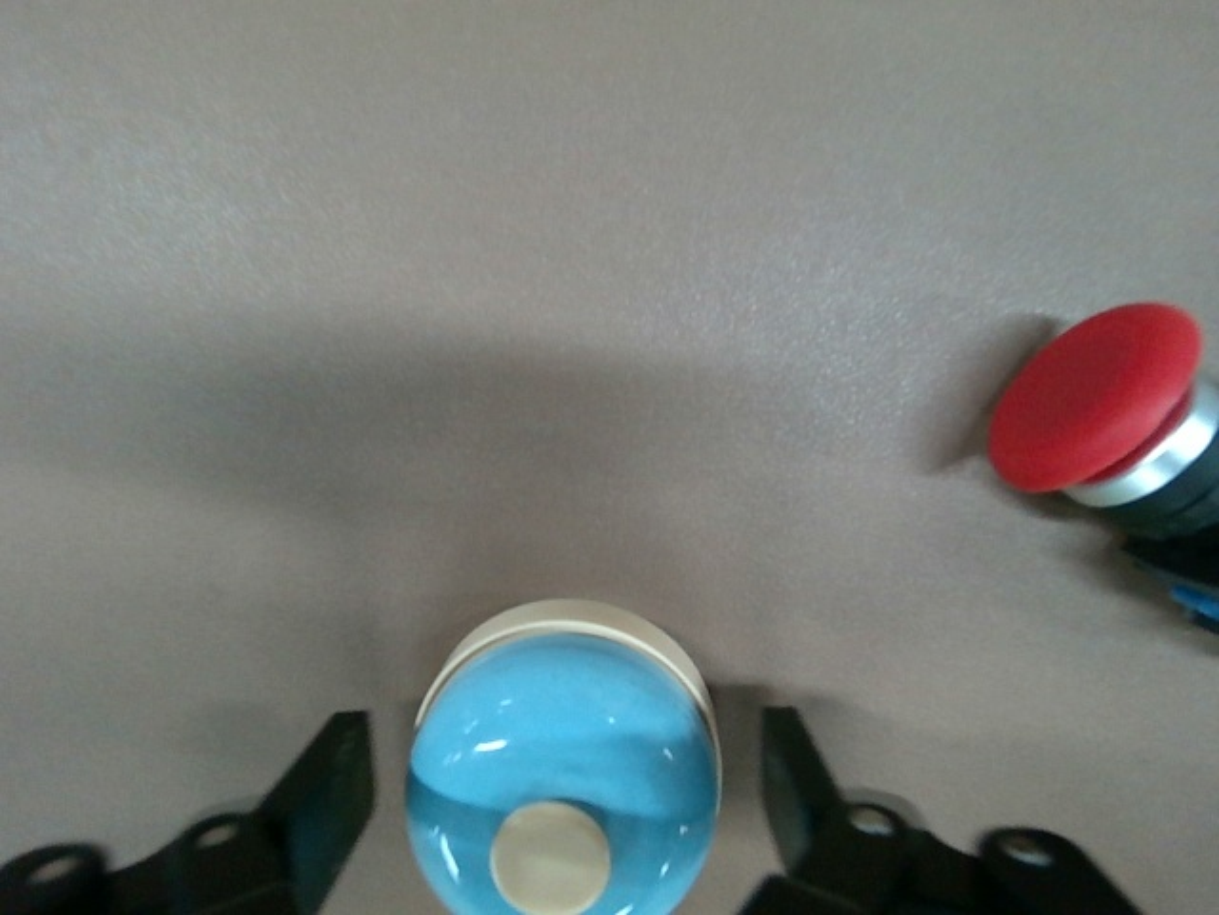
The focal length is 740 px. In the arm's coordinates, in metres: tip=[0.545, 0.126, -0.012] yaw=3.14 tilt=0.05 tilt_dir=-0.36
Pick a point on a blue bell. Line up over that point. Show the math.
Blue bell: pixel (566, 769)
Where the gripper would land: (565, 728)
Offset right in the image: about 0.004 m
Offset up in the image: about 0.011 m, after correcting for the viewing angle (in raw pixels, the point is below the landing spot)
Image right, in the arm's axes = (cos(yaw), sin(yaw)) = (cos(3.14), sin(3.14)) = (-1.000, 0.002)
Image up, in the arm's axes = (-sin(yaw), cos(yaw)) = (-0.002, -1.000)
Move = offset right * image right + offset up * image up = 0.004 * (-1.000, 0.002) + 0.011 * (-0.002, -1.000) = (-0.004, -0.011) m
Target = tip + move = (0.545, 0.126) + (-0.004, -0.011) = (0.541, 0.115) m
Length of the move = sqrt((-0.004)^2 + (-0.011)^2) = 0.012 m
Lined up before the move (within 0.02 m)? 0.012 < 0.02, so yes
